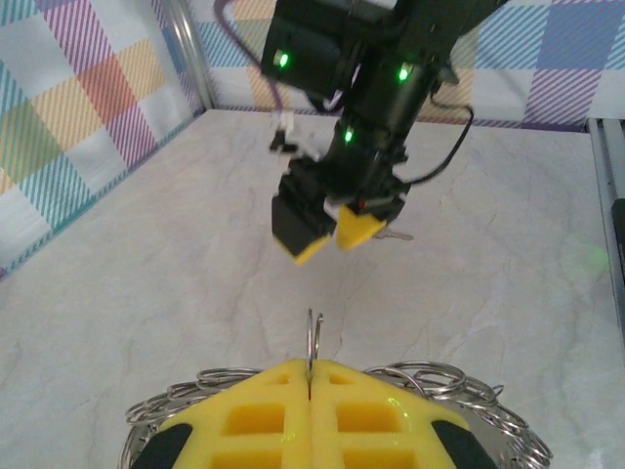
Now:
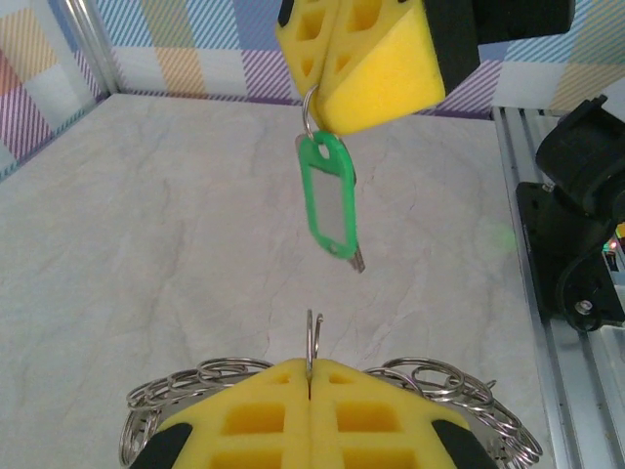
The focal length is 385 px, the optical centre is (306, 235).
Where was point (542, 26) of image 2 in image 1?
moved
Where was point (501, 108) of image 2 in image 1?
[598, 120]
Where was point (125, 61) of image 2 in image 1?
[220, 79]
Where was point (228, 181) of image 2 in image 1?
hidden
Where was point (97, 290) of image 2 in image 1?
[189, 283]
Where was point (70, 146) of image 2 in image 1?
[171, 155]
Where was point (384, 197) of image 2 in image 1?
[462, 210]
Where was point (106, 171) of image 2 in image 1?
[201, 178]
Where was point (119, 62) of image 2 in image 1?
[215, 80]
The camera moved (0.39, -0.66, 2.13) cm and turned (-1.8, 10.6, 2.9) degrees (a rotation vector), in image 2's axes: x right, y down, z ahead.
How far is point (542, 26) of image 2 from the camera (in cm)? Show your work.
In image 1: it moved, so can't triangulate
Estimated depth: about 13.5 cm
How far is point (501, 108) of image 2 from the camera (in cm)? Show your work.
In image 1: (598, 120)
Lens distortion: small
Without the rotation = (598, 120) rotated by (1.8, -10.6, -2.9) degrees = (495, 108)
Disparity in x = 495 - 501 = -6 px, too small to triangulate
Estimated depth: about 63.4 cm
